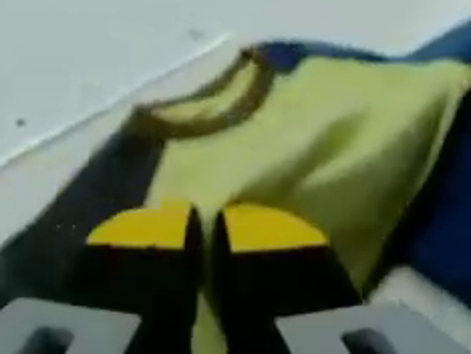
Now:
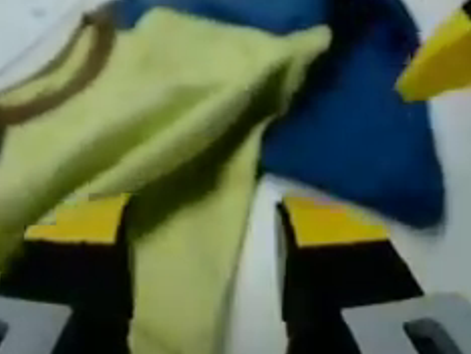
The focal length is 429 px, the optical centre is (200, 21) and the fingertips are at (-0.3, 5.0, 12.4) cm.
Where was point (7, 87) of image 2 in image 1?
[165, 100]
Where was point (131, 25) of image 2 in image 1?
[289, 69]
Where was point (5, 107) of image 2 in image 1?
[165, 120]
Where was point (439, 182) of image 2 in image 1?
out of view
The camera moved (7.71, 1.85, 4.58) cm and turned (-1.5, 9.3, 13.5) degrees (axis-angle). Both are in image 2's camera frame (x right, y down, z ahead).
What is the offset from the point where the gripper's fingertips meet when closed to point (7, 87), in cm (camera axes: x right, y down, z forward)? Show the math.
In image 1: (165, 100)
Lens distortion: too large to triangulate
Depth ≈ 30.8 cm
Right of the camera ≈ -15.1 cm
Down from the camera ≈ 5.1 cm
Offset = (right, down, depth) - fingertips = (-15.1, 5.1, 30.8) - (-0.3, 5.0, 12.4) = (-14.8, 0.1, 18.4) cm
Between the fingers? no
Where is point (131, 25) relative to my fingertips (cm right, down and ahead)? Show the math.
In image 1: (289, 69)
Lens distortion: small
With the camera's turn undone = (289, 69) rotated by (1.5, -9.3, -13.5) degrees = (226, 43)
Parallax in x = 226 - 131 = 95 px
Pixels from centre = 226 - 200 = 26 px
Depth = (focal length · move right - pixels from centre · move ahead) / parallax = (429 · 7.71 - 26 · 4.58) / 95 = (3307.59 - 119.08) / 95 = 3188.51 / 95 = 33.6 cm
Right of the camera = (x - centre x) · depth / focal length = (131 - 200) · 33.6 / 429 = -5.4 cm
Down from the camera = (y - centre y) · depth / focal length = (25 - 21) · 33.6 / 429 = 0.3 cm
Offset = (right, down, depth) - fingertips = (-5.4, 0.3, 33.6) - (-0.3, 5.0, 12.4) = (-5.1, -4.7, 21.2) cm
Between the fingers? no
